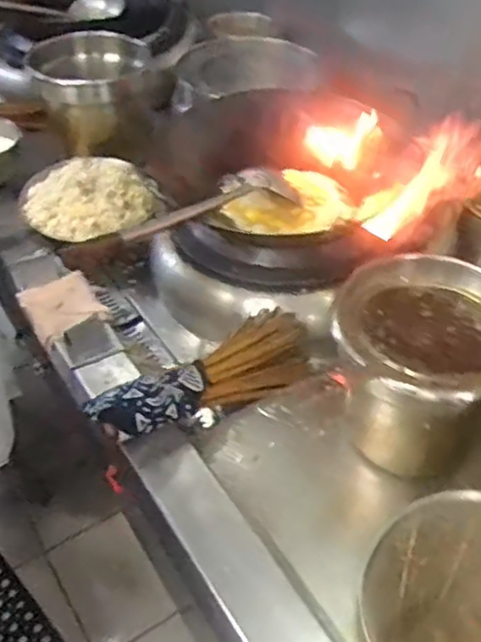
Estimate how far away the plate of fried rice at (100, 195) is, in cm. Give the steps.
Edge pixels: (21, 215), (150, 180)
Physical size: about 23.3 cm
Size in the image = sqrt((150 - 21)^2 + (215 - 180)^2) = 134 px
Focal length: about 680 px
Distance from the camera = focal length * physical size / size in the image = 680 * 23.3 / 134 = 118.2 cm
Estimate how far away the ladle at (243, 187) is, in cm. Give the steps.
Edge pixels: (59, 253), (288, 182)
Physical size: about 35.6 cm
Size in the image = sqrt((288 - 59)^2 + (253 - 182)^2) = 240 px
Distance from the camera = focal length * physical size / size in the image = 680 * 35.6 / 240 = 100.9 cm
